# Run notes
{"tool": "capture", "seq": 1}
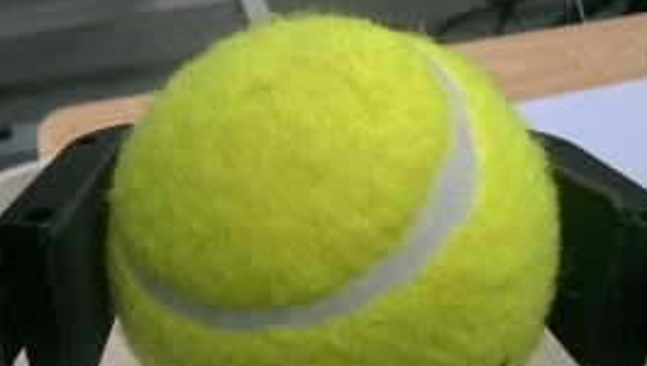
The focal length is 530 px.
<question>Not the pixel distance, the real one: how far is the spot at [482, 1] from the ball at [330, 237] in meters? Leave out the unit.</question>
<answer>1.932</answer>
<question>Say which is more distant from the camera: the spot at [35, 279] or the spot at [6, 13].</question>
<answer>spot at [6, 13]</answer>
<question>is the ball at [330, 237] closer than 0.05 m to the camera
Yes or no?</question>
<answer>no</answer>
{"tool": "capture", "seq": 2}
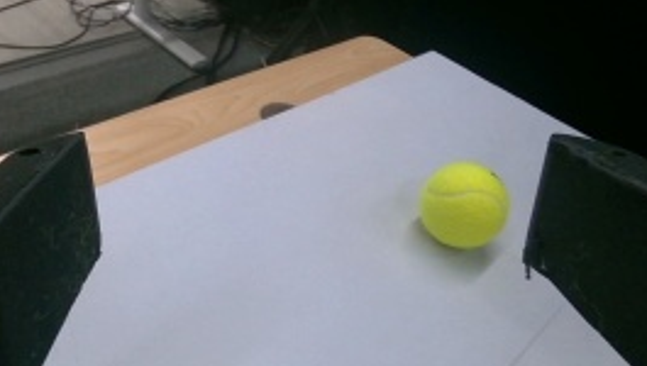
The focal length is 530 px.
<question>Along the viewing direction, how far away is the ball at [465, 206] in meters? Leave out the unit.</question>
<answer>0.394</answer>
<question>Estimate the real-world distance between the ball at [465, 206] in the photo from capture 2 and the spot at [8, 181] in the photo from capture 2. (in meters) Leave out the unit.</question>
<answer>0.352</answer>
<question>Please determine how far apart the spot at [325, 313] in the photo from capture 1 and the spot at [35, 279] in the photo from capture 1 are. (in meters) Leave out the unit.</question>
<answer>0.044</answer>
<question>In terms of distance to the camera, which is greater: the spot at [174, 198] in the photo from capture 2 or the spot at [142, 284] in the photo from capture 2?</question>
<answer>spot at [174, 198] in the photo from capture 2</answer>
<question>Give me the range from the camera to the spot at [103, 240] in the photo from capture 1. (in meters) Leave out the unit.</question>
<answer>0.086</answer>
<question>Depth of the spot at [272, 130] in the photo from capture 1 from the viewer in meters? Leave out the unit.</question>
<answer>0.063</answer>
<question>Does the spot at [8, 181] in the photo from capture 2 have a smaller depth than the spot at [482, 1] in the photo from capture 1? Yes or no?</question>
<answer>yes</answer>
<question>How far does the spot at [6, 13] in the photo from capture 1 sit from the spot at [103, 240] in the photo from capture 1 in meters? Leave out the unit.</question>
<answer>1.809</answer>
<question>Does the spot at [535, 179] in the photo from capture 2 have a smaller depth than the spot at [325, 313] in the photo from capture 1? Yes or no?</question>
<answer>no</answer>
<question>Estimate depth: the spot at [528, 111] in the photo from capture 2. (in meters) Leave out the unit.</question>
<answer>0.644</answer>
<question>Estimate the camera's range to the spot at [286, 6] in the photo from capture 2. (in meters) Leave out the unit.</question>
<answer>1.913</answer>
